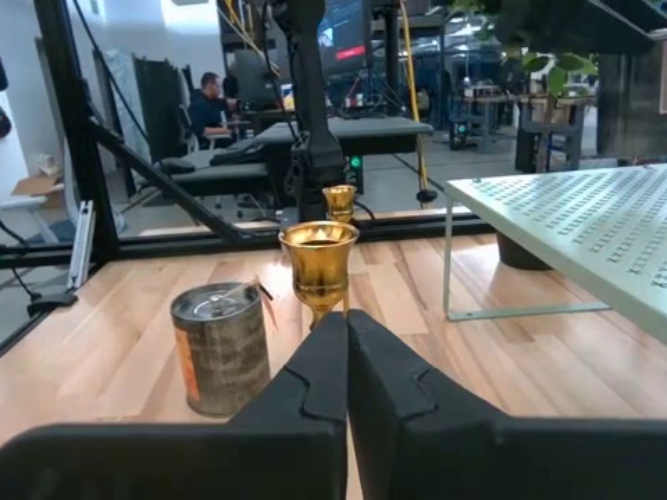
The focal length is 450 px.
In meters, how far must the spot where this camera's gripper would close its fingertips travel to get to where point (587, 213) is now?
0.287

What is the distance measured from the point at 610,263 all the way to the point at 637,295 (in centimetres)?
4.1

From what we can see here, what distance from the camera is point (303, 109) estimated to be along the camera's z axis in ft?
2.278

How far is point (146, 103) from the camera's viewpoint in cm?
482.9

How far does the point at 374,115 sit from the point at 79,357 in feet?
4.007

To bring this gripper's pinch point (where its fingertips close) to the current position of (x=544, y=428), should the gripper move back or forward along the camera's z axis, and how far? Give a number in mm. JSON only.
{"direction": "back", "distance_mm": 73}

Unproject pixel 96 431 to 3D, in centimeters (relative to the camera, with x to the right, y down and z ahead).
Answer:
(-1.9, 1.4, 3.4)

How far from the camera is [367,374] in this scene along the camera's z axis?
0.080 meters

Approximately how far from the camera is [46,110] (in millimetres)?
4763

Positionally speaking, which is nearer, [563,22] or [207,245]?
[563,22]

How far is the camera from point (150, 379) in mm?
419

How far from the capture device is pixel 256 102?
350.7 centimetres

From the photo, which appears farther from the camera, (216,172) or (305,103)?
(216,172)

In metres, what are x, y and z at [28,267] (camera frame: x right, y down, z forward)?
(-0.530, 0.030, 0.746)

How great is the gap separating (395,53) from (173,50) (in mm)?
4365

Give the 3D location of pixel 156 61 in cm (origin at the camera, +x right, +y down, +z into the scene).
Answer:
(-200.0, -212.1, 495.7)

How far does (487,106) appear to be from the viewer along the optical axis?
5.212 m

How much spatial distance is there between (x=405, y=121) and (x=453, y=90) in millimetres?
4450

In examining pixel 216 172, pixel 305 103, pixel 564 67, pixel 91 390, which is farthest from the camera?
pixel 216 172

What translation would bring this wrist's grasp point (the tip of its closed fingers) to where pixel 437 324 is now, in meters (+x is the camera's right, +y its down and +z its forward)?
(0.107, 0.061, 0.386)

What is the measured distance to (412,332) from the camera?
48.2cm

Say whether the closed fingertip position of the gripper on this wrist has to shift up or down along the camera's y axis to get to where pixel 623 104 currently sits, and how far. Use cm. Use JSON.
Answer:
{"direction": "up", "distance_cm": 13.5}

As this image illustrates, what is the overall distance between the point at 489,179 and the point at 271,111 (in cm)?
316.6

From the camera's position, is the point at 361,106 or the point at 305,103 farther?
the point at 361,106

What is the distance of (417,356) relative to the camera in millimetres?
81

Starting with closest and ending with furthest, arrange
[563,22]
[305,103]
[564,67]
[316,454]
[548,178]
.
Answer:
[316,454] → [563,22] → [548,178] → [564,67] → [305,103]

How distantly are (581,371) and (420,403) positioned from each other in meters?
0.407
